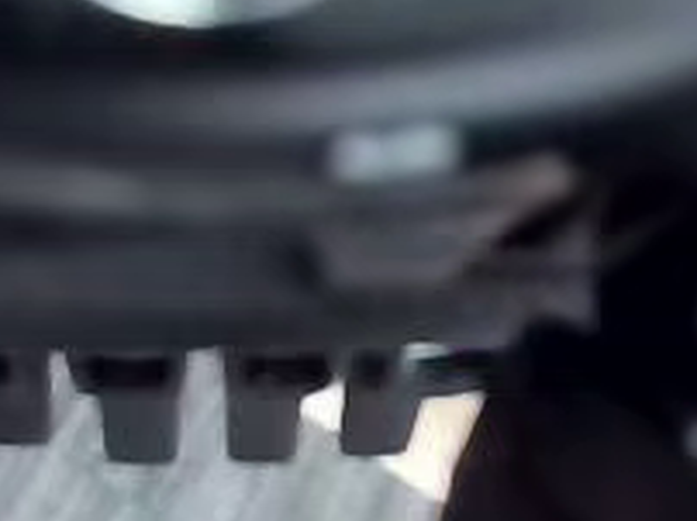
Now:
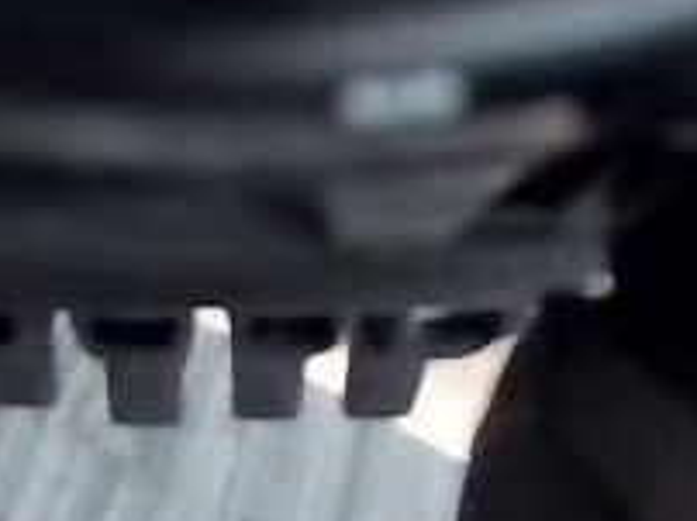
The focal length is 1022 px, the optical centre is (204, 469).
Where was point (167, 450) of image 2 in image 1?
[167, 488]
